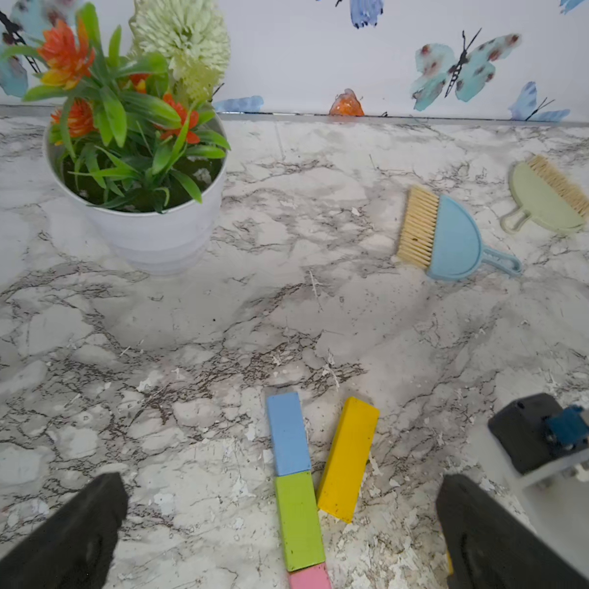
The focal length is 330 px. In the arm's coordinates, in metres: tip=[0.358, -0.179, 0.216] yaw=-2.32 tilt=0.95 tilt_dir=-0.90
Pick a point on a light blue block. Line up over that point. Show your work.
Light blue block: at (289, 436)
Spot straight below the gripper: (231, 481)
Offset right in the image ≈ 0.046 m
Offset up in the image ≈ 0.032 m
Image right, in the arm's axes = (cos(yaw), sin(yaw)) = (cos(-2.32), sin(-2.32)) = (-0.681, -0.732)
Image up, in the arm's axes = (-sin(yaw), cos(yaw)) = (0.732, -0.681)
Move = offset right × image right + offset up × image up = 0.046 × (-0.681, -0.732) + 0.032 × (0.732, -0.681) = (-0.008, -0.055) m
Target = tip + move = (0.358, -0.179) + (-0.008, -0.055) = (0.350, -0.234) m
Distance to move = √((-0.008)² + (-0.055)²) = 0.056 m
Lined up before moving (within 0.02 m)? 0.056 ≥ 0.02, so no
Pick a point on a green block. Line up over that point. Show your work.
Green block: at (302, 538)
Spot straight below the gripper: (231, 481)
Offset right in the image ≈ 0.055 m
Offset up in the image ≈ -0.037 m
Image right, in the arm's axes = (cos(yaw), sin(yaw)) = (cos(-2.32), sin(-2.32)) = (-0.681, -0.732)
Image up, in the arm's axes = (-sin(yaw), cos(yaw)) = (0.732, -0.681)
Move = offset right × image right + offset up × image up = 0.055 × (-0.681, -0.732) + (-0.037) × (0.732, -0.681) = (-0.065, -0.015) m
Target = tip + move = (0.358, -0.179) + (-0.065, -0.015) = (0.293, -0.194) m
Distance to move = √((-0.065)² + (-0.015)²) = 0.067 m
Lined up before moving (within 0.02 m)? 0.067 ≥ 0.02, so no
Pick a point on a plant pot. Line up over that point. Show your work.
Plant pot: at (161, 242)
Spot straight below the gripper: (231, 481)
Offset right in the image ≈ -0.067 m
Offset up in the image ≈ 0.153 m
Image right, in the arm's axes = (cos(yaw), sin(yaw)) = (cos(-2.32), sin(-2.32)) = (-0.681, -0.732)
Image up, in the arm's axes = (-sin(yaw), cos(yaw)) = (0.732, -0.681)
Move = offset right × image right + offset up × image up = -0.067 × (-0.681, -0.732) + 0.153 × (0.732, -0.681) = (0.158, -0.055) m
Target = tip + move = (0.358, -0.179) + (0.158, -0.055) = (0.516, -0.234) m
Distance to move = √(0.158² + (-0.055)²) = 0.167 m
Lined up before moving (within 0.02 m)? 0.167 ≥ 0.02, so no
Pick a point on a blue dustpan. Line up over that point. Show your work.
Blue dustpan: at (459, 250)
Spot straight below the gripper: (231, 481)
Offset right in the image ≈ 0.262 m
Offset up in the image ≈ 0.233 m
Image right, in the arm's axes = (cos(yaw), sin(yaw)) = (cos(-2.32), sin(-2.32)) = (-0.681, -0.732)
Image up, in the arm's axes = (-sin(yaw), cos(yaw)) = (0.732, -0.681)
Move = offset right × image right + offset up × image up = 0.262 × (-0.681, -0.732) + 0.233 × (0.732, -0.681) = (-0.008, -0.350) m
Target = tip + move = (0.358, -0.179) + (-0.008, -0.350) = (0.350, -0.529) m
Distance to move = √((-0.008)² + (-0.350)²) = 0.350 m
Lined up before moving (within 0.02 m)? 0.350 ≥ 0.02, so no
